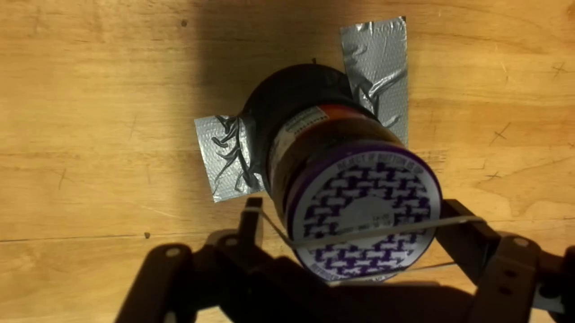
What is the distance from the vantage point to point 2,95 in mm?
220

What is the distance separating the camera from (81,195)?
0.823 feet

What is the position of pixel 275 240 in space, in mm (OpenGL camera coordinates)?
(-12, -68, -288)

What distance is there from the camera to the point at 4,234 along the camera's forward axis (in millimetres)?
254

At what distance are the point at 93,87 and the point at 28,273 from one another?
0.167 meters

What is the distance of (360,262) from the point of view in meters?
0.136

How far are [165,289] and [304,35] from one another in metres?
0.193

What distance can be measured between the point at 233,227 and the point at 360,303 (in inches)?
8.18

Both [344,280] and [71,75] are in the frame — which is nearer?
[344,280]

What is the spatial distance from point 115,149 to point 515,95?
0.315m

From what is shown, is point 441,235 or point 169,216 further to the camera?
point 169,216

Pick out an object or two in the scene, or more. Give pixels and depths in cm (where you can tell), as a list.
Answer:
- thin pale rubber band [370,233]
- black round holder [296,87]: 22.4 cm

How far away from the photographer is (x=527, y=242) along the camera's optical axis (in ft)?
0.377

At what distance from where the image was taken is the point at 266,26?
0.740ft

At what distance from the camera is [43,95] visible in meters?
0.223

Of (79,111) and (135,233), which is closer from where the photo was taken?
(79,111)

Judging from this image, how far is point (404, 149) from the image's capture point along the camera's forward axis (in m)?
0.123

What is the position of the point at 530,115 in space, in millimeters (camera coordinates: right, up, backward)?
(201, 40, -274)
